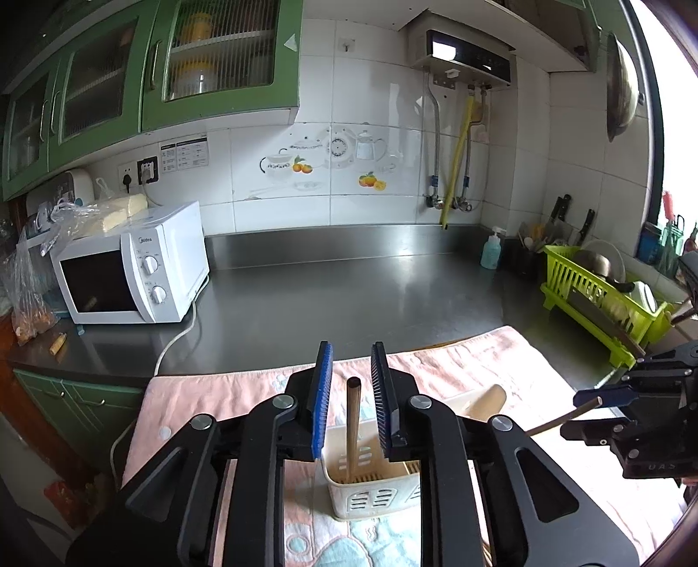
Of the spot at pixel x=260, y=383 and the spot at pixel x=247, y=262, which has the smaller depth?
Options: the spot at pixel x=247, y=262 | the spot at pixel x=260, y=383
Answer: the spot at pixel x=260, y=383
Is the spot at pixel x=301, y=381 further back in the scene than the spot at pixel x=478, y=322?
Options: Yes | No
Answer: No
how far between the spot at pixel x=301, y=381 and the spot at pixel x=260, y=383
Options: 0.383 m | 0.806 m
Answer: 0.383 m
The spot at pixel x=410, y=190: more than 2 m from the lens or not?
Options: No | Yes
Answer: No
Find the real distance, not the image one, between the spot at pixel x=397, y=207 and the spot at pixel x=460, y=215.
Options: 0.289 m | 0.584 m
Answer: 0.289 m
